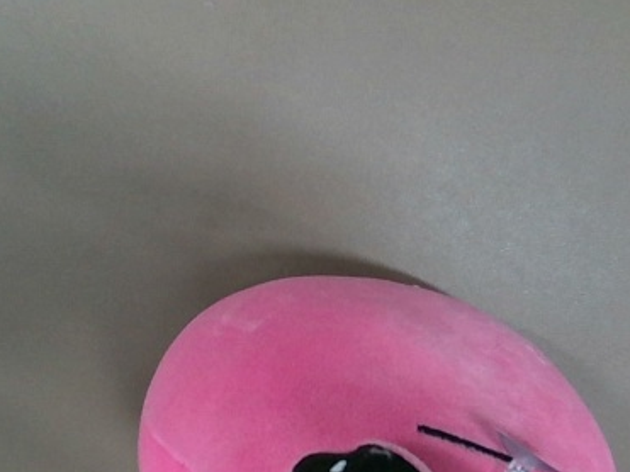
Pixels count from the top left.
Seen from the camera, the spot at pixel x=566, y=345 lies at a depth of 30 cm.
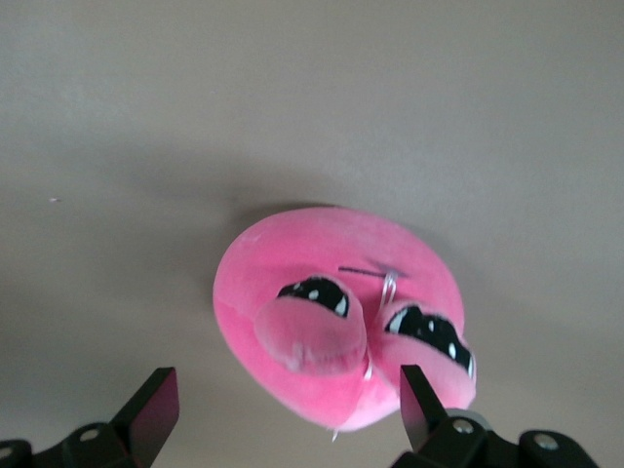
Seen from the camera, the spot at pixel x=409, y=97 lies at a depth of 32 cm.
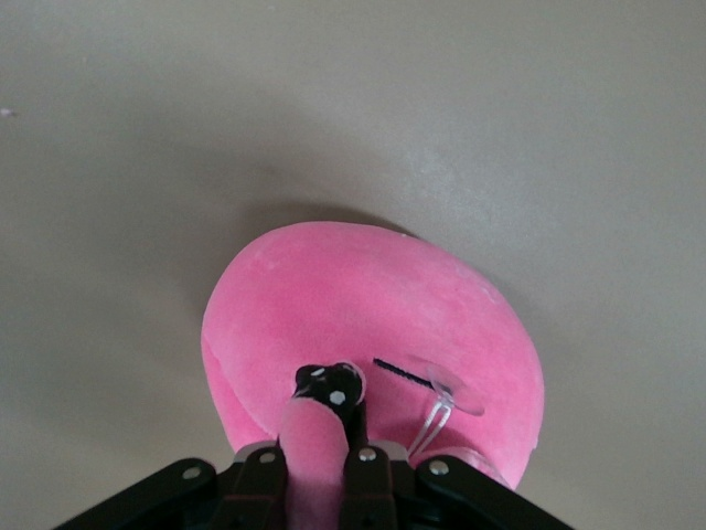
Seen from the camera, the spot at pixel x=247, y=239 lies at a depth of 28 cm.
